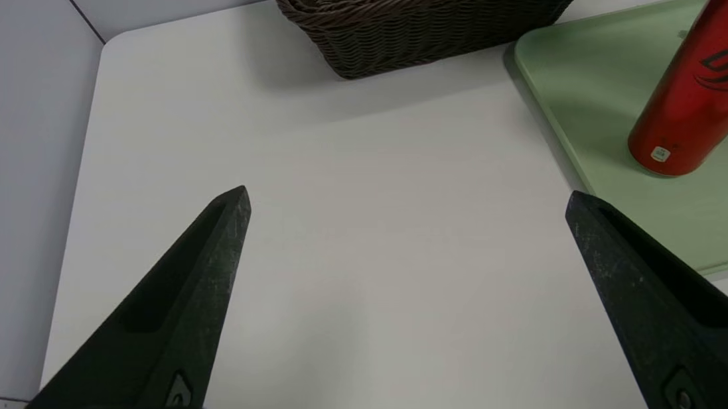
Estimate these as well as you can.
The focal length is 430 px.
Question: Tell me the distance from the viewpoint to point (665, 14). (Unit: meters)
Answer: Roughly 0.42 meters

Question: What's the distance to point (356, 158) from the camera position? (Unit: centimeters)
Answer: Roughly 38 centimeters

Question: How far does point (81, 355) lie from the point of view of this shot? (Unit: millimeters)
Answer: Roughly 68 millimeters

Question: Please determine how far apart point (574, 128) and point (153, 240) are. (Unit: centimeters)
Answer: Roughly 37 centimeters

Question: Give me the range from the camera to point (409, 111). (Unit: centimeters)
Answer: Roughly 40 centimeters

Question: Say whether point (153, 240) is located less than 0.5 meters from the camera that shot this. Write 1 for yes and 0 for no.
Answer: 1

